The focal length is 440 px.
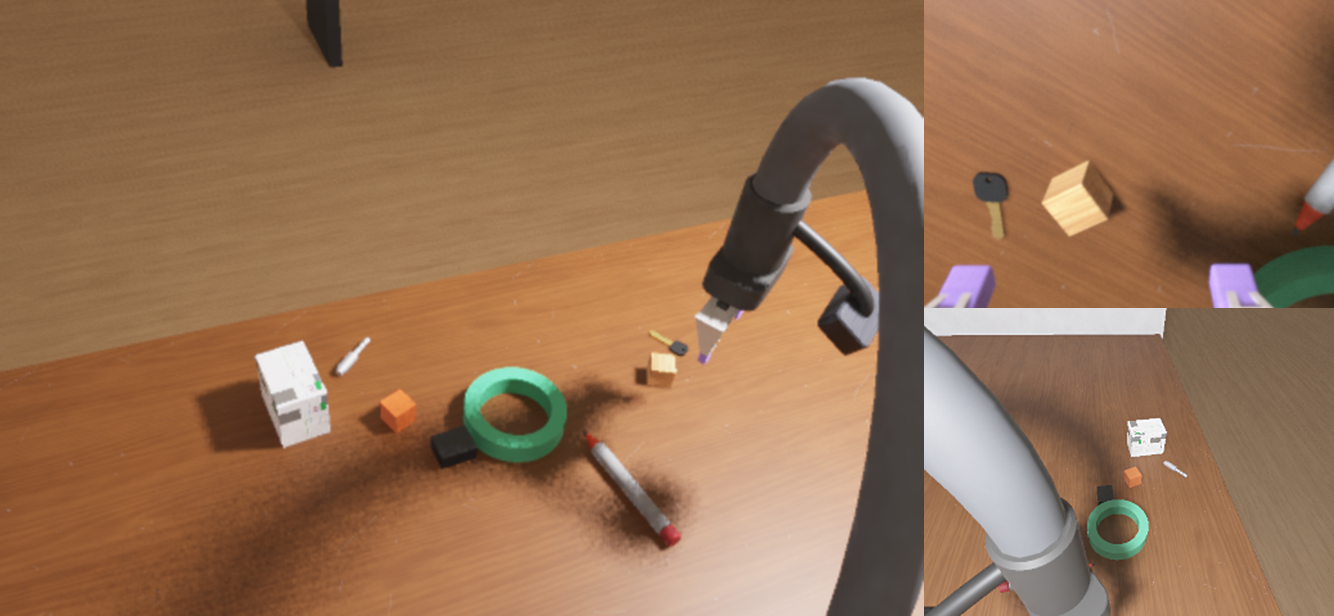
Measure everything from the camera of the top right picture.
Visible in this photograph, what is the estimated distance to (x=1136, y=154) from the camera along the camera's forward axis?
0.251m

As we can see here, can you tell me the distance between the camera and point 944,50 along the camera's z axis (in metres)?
0.231

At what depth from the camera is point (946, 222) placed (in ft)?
0.939

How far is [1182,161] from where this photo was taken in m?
0.250

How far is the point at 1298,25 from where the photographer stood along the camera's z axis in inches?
8.26

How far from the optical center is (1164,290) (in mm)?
300
